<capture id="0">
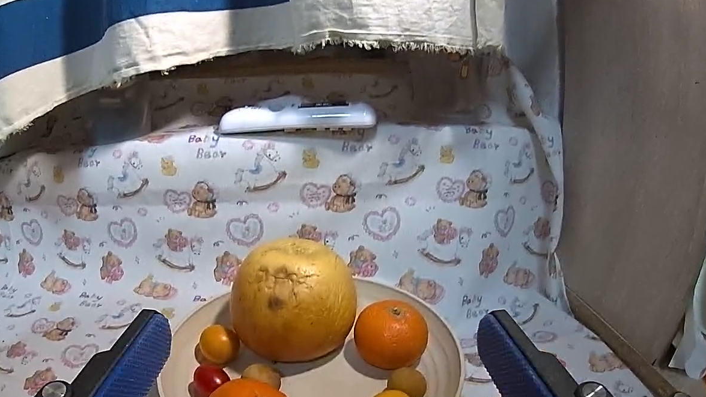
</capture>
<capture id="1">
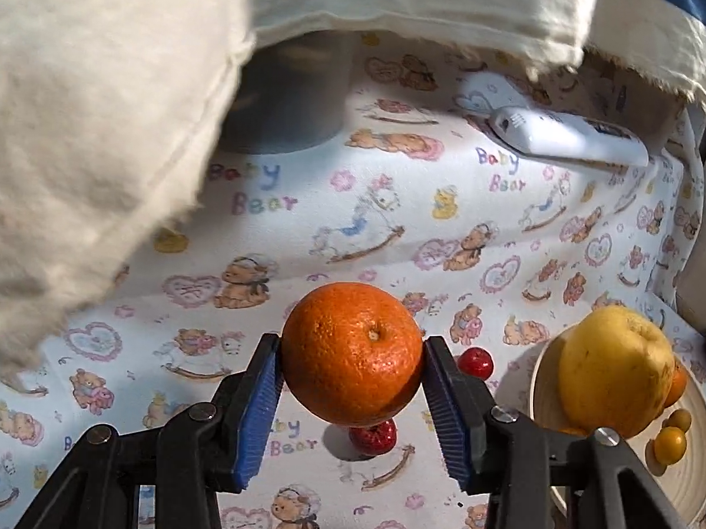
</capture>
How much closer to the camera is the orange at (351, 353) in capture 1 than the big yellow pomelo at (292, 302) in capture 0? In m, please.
0.110m.
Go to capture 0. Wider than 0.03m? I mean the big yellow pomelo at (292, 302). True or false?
True.
